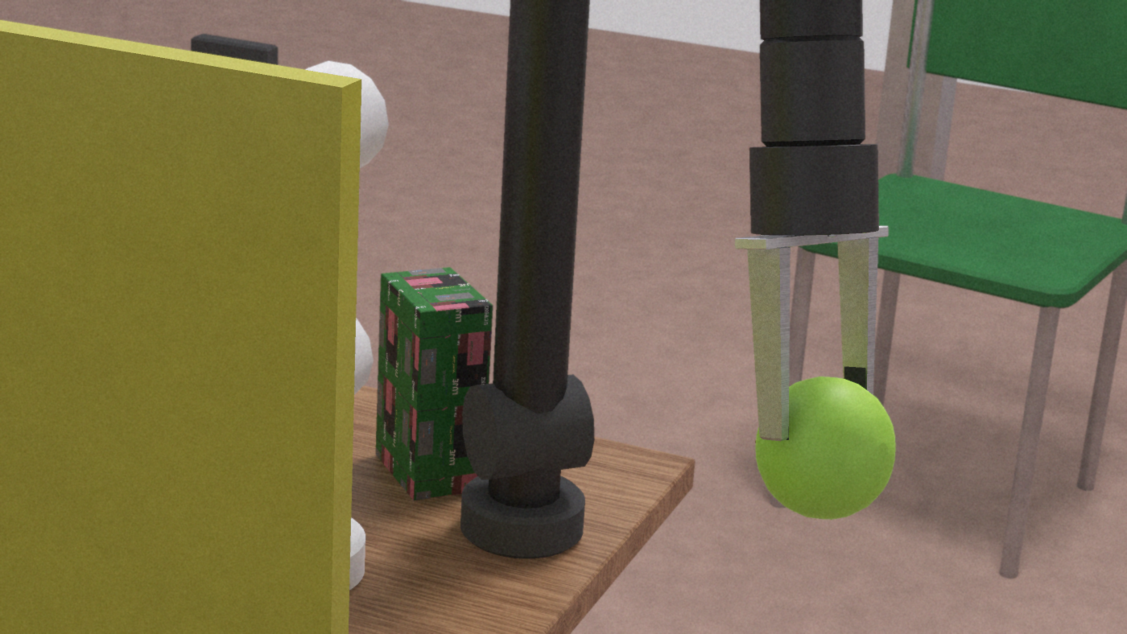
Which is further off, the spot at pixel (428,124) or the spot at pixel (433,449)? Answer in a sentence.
The spot at pixel (428,124) lies farther out.
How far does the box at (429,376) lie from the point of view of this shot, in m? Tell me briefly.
Looks like 1.56m.
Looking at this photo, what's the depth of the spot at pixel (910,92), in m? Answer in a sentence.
It's 3.21m away.
